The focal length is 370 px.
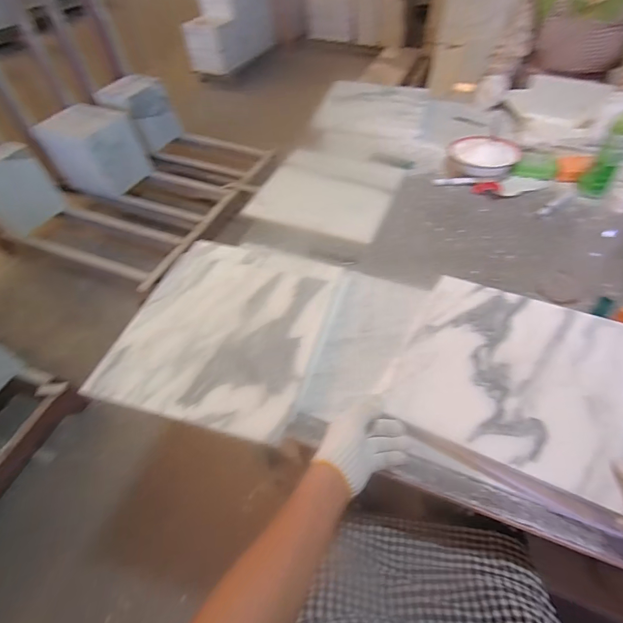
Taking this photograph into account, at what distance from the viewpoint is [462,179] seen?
889mm

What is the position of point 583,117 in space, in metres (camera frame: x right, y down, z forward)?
(0.697, -0.493, 0.941)

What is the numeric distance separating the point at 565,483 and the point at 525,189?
0.687m

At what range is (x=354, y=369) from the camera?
57.2 centimetres

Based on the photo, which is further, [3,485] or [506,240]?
[3,485]

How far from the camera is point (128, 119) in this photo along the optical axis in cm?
191.7

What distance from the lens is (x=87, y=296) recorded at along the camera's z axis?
5.372ft

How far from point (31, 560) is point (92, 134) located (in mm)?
1731

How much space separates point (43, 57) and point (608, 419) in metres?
2.510

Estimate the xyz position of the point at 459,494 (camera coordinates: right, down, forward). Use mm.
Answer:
(195, 242, 463)

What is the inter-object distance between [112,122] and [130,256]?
67.7 centimetres

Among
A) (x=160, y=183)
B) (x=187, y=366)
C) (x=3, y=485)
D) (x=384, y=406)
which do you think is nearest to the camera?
(x=384, y=406)

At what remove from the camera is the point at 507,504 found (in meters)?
0.448

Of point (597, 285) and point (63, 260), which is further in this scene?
point (63, 260)

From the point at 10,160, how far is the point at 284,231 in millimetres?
1630

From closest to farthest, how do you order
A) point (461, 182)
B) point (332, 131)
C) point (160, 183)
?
point (461, 182)
point (332, 131)
point (160, 183)

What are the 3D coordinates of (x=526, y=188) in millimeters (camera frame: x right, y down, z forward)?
(503, -286, 856)

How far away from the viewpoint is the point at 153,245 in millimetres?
1756

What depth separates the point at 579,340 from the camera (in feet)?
1.759

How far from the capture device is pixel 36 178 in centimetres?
178.5

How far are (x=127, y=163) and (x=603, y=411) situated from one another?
2.191m

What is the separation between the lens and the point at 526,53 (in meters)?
1.181
